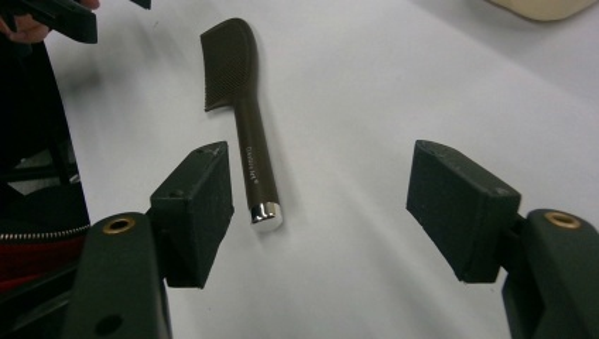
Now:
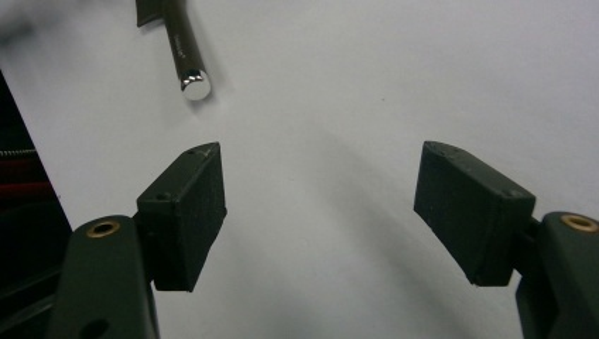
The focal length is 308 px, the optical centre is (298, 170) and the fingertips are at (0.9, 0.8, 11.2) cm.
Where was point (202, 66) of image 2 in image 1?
[276, 196]
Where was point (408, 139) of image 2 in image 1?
out of view
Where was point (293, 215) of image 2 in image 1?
out of view
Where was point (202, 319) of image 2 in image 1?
out of view
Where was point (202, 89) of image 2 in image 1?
[274, 223]
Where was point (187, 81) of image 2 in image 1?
[259, 217]
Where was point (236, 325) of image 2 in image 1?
out of view
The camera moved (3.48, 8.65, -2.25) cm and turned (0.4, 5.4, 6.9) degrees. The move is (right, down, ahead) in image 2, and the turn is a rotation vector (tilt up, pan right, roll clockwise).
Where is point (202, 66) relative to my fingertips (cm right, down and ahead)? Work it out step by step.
Match in image 1: (276, 196)
Lens distortion: small
Without the rotation = (276, 196) rotated by (-0.4, -5.4, -6.9) degrees = (250, 203)
Shift in y = 203 - 66 = 137 px
Pixels from centre = 203 - 170 = 33 px
Depth = (focal length * move down - pixels from centre * move ahead) / shift = (308 * 8.65 - 33 * (-2.25)) / 137 = (2664.2 - (-74.25)) / 137 = 2738.45 / 137 = 20.0 cm
Right of the camera = (x - centre x) * depth / focal length = (202 - 298) * 20.0 / 308 = -6.2 cm
Down from the camera = (y - centre y) * depth / focal length = (66 - 170) * 20.0 / 308 = -6.8 cm
Offset = (right, down, depth) - fingertips = (-6.2, -6.8, 20.0) - (0.9, 0.8, 11.2) = (-7.1, -7.6, 8.8) cm
Between the fingers? no
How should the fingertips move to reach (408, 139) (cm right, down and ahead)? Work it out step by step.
Match in image 1: out of view, so can't triangulate
Estimated depth: about 15.2 cm
Right of the camera = (x - centre x) * depth / focal length = (408 - 298) * 15.2 / 308 = 5.4 cm
Down from the camera = (y - centre y) * depth / focal length = (139 - 170) * 15.2 / 308 = -1.5 cm
Offset = (right, down, depth) - fingertips = (5.4, -1.5, 15.2) - (0.9, 0.8, 11.2) = (4.5, -2.3, 4.0) cm
Between the fingers? no
